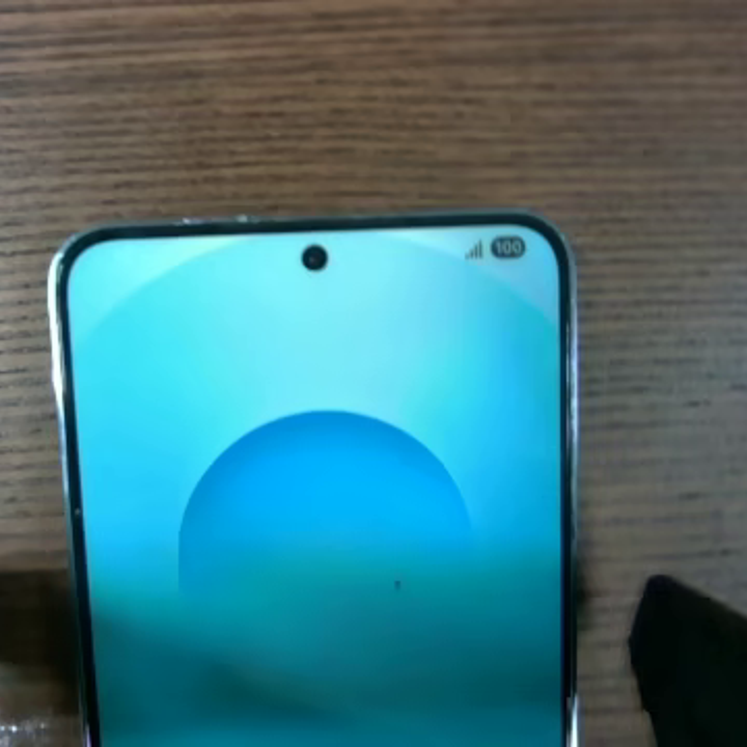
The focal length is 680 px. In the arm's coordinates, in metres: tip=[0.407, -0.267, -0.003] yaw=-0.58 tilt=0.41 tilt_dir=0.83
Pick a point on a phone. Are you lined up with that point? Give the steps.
Phone: pixel (314, 366)
Going straight down, the gripper lands at: (305, 605)
Gap right in the picture ≈ 0.001 m
Gap up in the picture ≈ 0.034 m
Picture right, in the arm's axes = (cos(yaw), sin(yaw)) = (cos(-0.58), sin(-0.58)) = (0.836, -0.548)
Picture up, in the arm's axes = (-sin(yaw), cos(yaw)) = (0.548, 0.836)
Move = gap right × picture right + gap up × picture up = 0.001 × (0.836, -0.548) + 0.034 × (0.548, 0.836) = (0.019, 0.028) m
New position = tip + move = (0.407, -0.267) + (0.019, 0.028) = (0.426, -0.239) m
Distance to move = √(0.019² + 0.028²) = 0.034 m
Lined up (within 0.02 m)? 0.034 ≥ 0.02, so no
